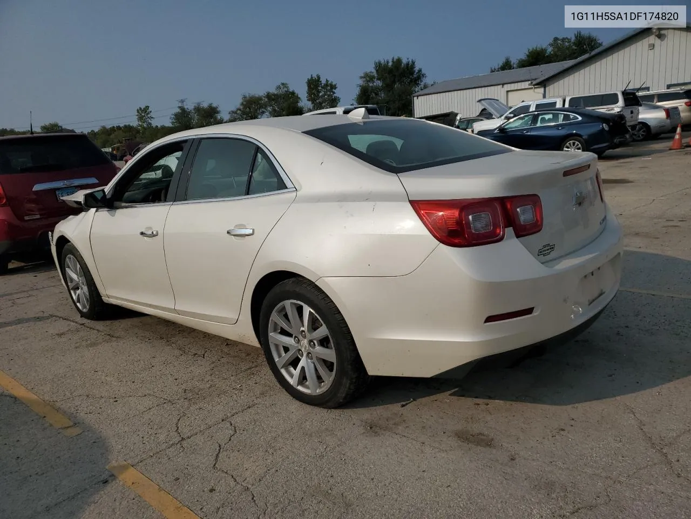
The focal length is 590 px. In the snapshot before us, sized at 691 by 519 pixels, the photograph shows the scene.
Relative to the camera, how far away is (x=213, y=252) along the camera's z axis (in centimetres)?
369

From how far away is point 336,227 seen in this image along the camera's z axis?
119 inches

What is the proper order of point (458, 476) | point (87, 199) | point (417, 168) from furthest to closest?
point (87, 199) > point (417, 168) > point (458, 476)

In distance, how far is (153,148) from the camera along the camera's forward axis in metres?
4.43

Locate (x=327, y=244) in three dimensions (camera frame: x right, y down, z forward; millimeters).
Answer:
(-90, -79, 3029)

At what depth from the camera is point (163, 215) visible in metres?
4.14

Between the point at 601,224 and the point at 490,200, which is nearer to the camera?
the point at 490,200

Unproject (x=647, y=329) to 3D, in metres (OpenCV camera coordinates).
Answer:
(2.07, 0.48, 4.05)

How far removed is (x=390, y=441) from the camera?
9.81ft

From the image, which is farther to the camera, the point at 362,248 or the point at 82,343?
the point at 82,343

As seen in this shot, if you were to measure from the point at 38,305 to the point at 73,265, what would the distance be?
1075 millimetres

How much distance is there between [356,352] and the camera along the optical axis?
3088 mm

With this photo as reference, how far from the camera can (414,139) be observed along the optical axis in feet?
12.3

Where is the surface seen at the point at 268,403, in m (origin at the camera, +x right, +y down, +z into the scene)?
(-0.46, 0.85, 3.52)

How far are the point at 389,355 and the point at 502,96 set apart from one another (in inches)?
1635

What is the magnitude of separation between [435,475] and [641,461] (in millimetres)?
915

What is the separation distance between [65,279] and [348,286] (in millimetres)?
3796

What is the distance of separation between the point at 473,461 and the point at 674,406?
1.16 metres

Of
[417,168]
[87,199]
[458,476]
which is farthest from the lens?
[87,199]

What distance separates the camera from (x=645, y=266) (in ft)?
18.0

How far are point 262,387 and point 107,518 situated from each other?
1.31 metres

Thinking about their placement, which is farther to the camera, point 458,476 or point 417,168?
point 417,168

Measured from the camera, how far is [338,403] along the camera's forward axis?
3.27 meters
